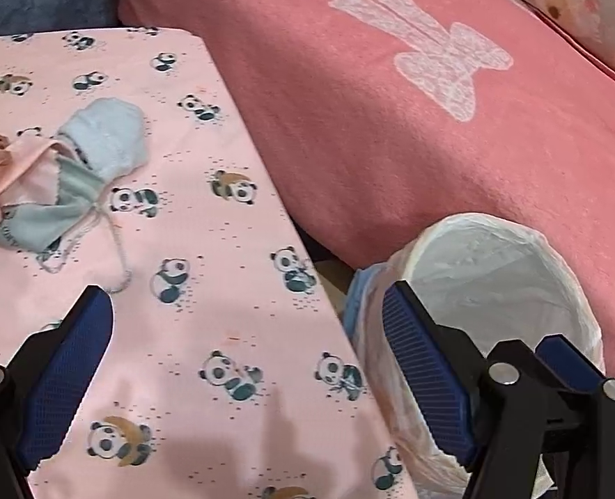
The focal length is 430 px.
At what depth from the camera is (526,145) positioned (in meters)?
0.433

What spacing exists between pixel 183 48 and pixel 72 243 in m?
0.246

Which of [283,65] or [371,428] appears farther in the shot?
[283,65]

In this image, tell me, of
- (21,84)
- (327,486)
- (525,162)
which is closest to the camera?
(327,486)

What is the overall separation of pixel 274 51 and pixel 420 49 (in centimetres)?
17.3

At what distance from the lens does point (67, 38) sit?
33.6 centimetres

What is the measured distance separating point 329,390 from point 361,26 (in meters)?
0.370

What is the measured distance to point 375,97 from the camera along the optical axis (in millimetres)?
399

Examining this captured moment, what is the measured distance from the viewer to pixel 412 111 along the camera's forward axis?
0.393 m

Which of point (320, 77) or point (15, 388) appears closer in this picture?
point (15, 388)

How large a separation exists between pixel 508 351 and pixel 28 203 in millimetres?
275

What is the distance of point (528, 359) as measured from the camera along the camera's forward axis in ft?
0.440

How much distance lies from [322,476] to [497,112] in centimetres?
41.4

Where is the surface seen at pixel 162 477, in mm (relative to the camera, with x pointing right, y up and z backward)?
(-73, -129, -202)

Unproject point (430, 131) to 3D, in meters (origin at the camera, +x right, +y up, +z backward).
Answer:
(0.120, 0.109, -0.391)

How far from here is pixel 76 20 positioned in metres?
0.559

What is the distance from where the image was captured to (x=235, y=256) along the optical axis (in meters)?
0.288

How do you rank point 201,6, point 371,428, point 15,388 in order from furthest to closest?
point 201,6 > point 371,428 > point 15,388

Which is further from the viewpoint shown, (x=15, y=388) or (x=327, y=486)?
(x=327, y=486)

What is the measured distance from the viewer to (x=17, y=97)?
279 millimetres

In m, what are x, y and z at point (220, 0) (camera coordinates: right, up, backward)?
(-0.095, 0.285, -0.427)

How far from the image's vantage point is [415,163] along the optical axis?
1.349ft

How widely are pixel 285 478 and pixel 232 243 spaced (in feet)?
0.526
